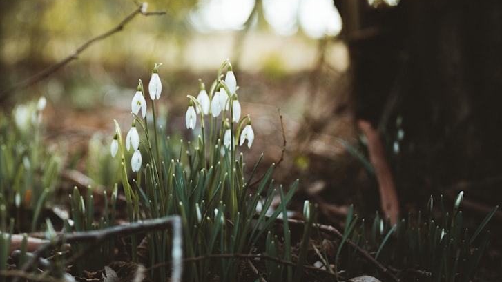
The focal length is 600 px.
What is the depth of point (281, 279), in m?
0.374
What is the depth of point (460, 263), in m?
0.383
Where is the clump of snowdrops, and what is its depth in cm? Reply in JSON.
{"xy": [199, 190], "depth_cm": 39.9}
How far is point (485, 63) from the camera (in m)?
0.577
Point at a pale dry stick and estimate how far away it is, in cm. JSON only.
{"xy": [125, 232], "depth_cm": 35.8}
